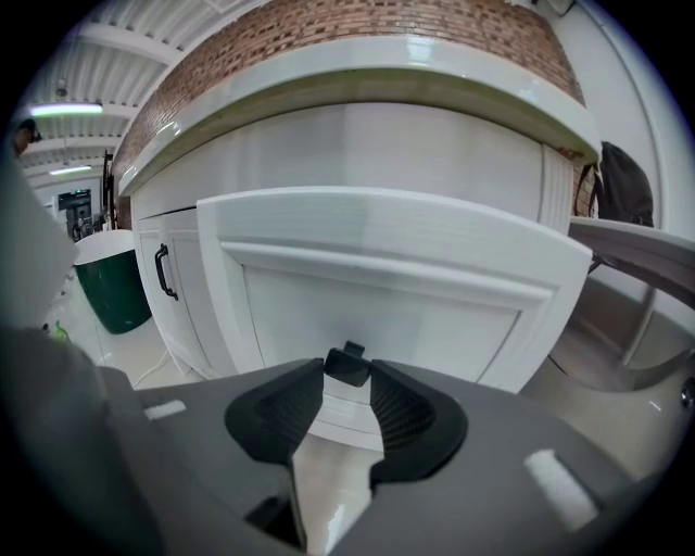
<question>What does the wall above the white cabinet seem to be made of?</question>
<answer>It seems to be made of brick.</answer>
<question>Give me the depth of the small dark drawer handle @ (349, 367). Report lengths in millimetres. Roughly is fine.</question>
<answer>104 mm</answer>
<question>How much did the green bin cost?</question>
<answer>Can't tell from the photo</answer>
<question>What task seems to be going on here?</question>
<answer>Opening or closing a cabinet front</answer>
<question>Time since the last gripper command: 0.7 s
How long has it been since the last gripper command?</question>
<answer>It has been 0.7 seconds since the last gripper command.</answer>
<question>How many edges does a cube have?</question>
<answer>A cube has 12 edges.</answer>
